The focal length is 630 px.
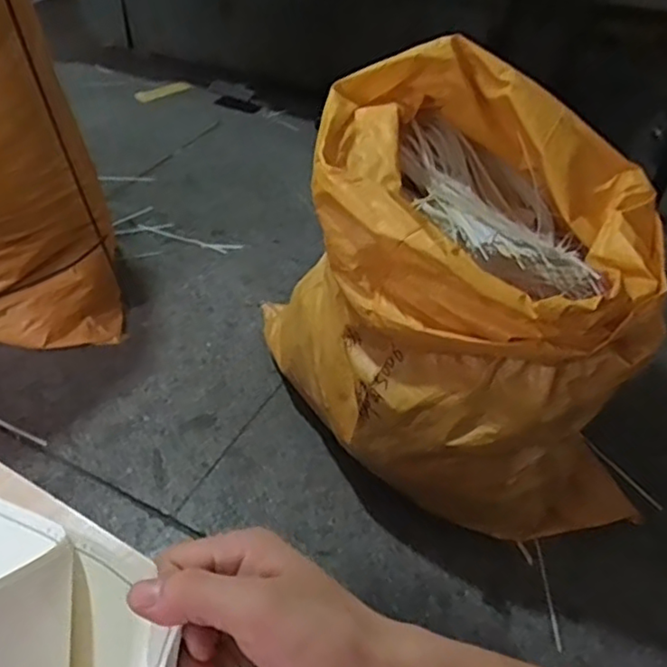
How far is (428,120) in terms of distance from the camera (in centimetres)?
148.8

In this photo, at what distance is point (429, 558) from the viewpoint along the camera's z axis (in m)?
1.32

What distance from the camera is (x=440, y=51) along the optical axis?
1.34 metres

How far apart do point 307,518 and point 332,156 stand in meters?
0.75

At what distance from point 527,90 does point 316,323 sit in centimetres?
67.2

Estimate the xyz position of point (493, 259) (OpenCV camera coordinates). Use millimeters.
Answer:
(287, -132, 1154)

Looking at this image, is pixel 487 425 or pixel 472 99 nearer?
pixel 487 425

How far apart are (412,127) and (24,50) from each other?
2.886 feet

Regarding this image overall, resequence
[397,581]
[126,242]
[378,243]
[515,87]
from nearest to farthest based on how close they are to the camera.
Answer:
[378,243] → [397,581] → [515,87] → [126,242]

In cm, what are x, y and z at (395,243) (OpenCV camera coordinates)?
(9.9, -14.4, 102.6)

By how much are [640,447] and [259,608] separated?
1.53m

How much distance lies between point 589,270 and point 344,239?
1.636 ft

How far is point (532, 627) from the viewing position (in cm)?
123.7

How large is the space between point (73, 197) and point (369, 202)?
90.5cm

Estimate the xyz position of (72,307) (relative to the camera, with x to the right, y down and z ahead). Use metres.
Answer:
(-0.703, -0.069, 1.688)

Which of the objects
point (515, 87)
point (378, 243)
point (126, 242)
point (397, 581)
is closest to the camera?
point (378, 243)

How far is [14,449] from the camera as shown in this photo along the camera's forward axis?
142.3cm

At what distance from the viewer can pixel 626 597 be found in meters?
1.35

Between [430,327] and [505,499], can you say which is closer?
[430,327]

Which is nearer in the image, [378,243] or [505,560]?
[378,243]

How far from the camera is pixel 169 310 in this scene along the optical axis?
1.83 metres

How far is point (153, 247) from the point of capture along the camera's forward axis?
2051mm

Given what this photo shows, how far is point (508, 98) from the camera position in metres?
1.42
